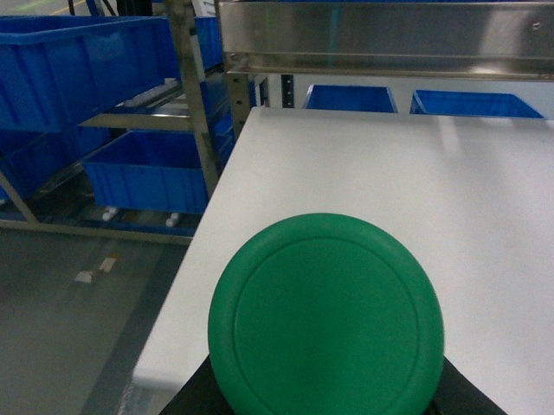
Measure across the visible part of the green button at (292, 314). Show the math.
Real size: about 4.4 cm
Opposite edges: (209, 314), (441, 314)
Size in pixels = 441 - 209 = 232 px
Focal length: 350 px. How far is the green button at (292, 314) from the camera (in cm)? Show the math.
Distance from the camera = focal length * real size / size in pixels = 350 * 4.4 / 232 = 6.6 cm
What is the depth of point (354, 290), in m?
0.063
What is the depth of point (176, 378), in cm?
29.5
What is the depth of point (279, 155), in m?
0.542
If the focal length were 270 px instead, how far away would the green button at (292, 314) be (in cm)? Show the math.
Distance from the camera = focal length * real size / size in pixels = 270 * 4.4 / 232 = 5.1 cm
